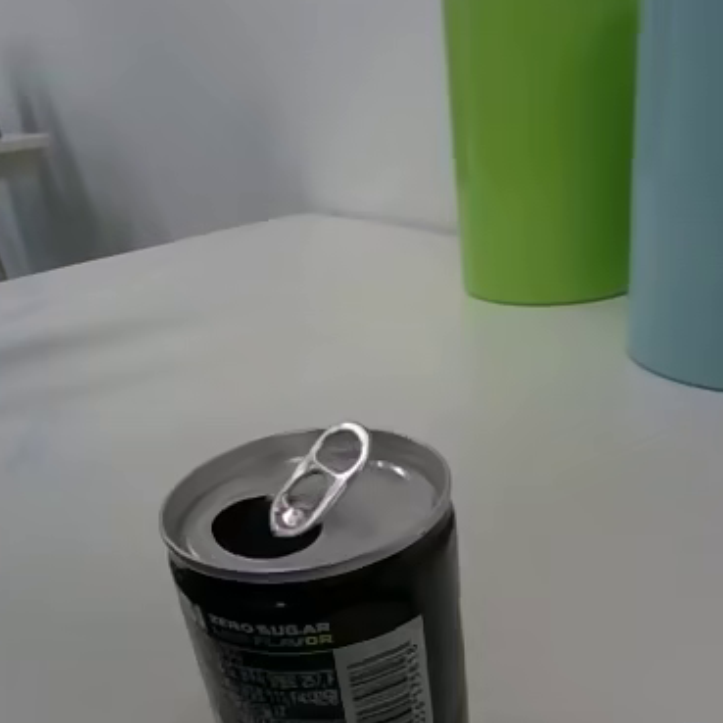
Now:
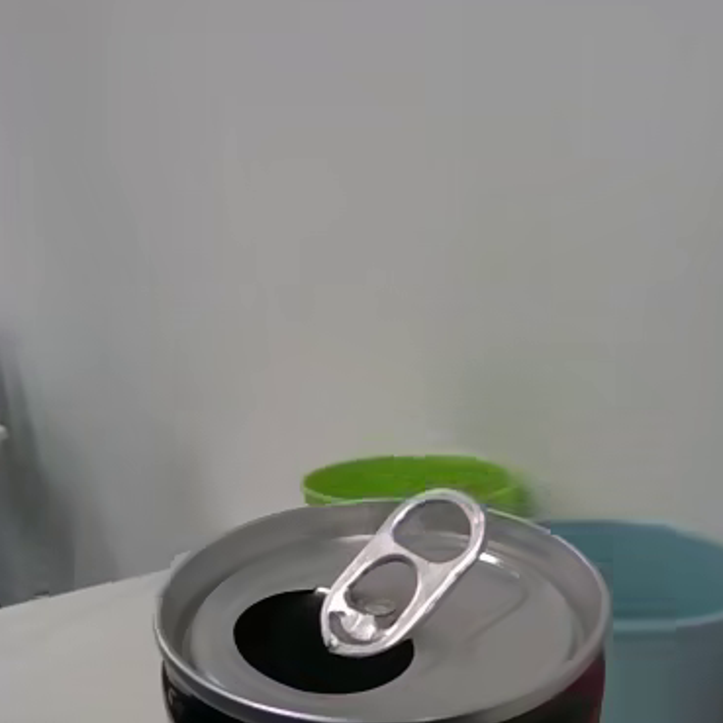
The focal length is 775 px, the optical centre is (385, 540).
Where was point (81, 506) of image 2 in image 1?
[138, 220]
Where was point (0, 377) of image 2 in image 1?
[26, 99]
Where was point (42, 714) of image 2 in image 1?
[170, 303]
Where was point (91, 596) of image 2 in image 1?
[182, 243]
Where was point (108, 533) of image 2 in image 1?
[172, 239]
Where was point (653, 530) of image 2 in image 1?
out of view
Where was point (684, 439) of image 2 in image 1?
out of view
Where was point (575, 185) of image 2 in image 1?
out of view
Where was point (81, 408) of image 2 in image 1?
[125, 97]
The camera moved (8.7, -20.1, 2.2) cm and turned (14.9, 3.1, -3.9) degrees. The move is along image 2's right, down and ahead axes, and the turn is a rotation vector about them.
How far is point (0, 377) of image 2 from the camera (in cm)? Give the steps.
Match in image 1: (26, 99)
Lens distortion: too large to triangulate
Estimated depth ≈ 203.2 cm
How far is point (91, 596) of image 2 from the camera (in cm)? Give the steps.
Match in image 1: (182, 243)
Lens distortion: small
With the camera's turn undone = (182, 243) rotated by (-14.9, -3.1, 3.9) degrees = (164, 441)
Disparity in y = 441 − 596 = -155 px
Pixels from centre = 441 − 540 = -99 px
Depth = (focal length × move down − pixels from centre × move ahead) / disparity = (775 × (-20.1) − (-99) × 2.2) / (-155) = (-15577.5 − (-217.8)) / (-155) = -15359.7 / (-155) = 99.1 cm
